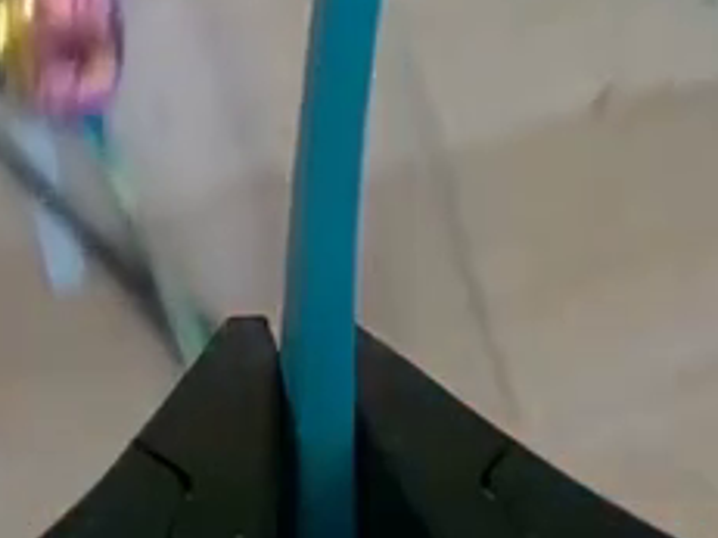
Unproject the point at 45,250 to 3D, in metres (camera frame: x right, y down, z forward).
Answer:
(-0.077, -0.004, 0.240)

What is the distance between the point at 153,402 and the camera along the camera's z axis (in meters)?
0.253

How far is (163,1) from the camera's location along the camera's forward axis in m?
0.250

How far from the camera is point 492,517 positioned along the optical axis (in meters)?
0.068

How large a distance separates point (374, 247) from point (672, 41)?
11.2 cm

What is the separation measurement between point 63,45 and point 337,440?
17.4 centimetres

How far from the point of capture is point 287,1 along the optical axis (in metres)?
0.264

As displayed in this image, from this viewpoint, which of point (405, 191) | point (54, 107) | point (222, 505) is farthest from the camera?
point (405, 191)

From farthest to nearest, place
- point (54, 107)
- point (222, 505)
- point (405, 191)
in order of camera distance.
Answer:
point (405, 191)
point (54, 107)
point (222, 505)

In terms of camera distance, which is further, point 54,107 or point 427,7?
point 427,7

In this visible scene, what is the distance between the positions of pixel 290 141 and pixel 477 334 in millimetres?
75

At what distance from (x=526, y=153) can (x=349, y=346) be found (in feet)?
0.713

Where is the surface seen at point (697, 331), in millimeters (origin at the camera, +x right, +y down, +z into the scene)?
(96, 17, 316)

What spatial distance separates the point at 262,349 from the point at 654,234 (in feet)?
0.764

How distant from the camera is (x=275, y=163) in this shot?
0.867 feet

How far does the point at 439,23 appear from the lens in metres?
0.281

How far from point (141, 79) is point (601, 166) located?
135mm

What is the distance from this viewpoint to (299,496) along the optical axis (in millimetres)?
81

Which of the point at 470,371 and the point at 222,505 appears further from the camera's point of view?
the point at 470,371

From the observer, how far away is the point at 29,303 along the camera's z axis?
24.0 centimetres

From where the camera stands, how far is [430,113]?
28.1cm

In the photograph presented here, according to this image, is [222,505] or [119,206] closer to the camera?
[222,505]

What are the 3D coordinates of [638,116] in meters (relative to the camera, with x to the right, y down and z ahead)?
(0.079, -0.045, 0.306)
